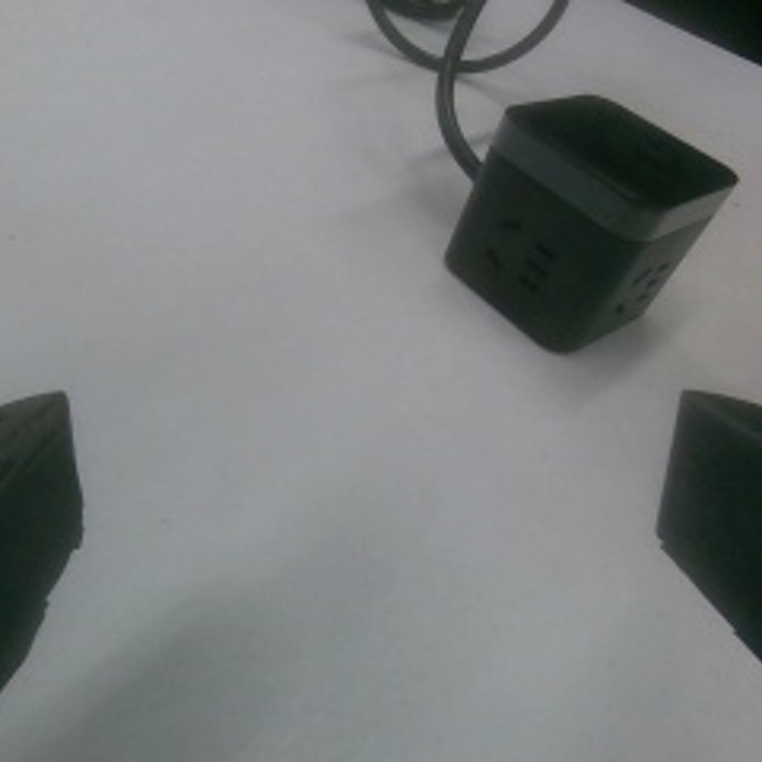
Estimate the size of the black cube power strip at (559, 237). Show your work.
Physical span: about 7.6 cm
Opposite edges: (508, 315), (639, 119)
Span in pixels = sqrt((639 - 508)^2 + (315 - 119)^2) = 236 px
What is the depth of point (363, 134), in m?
0.31
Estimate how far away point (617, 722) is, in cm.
14.4
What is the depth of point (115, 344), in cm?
18.8
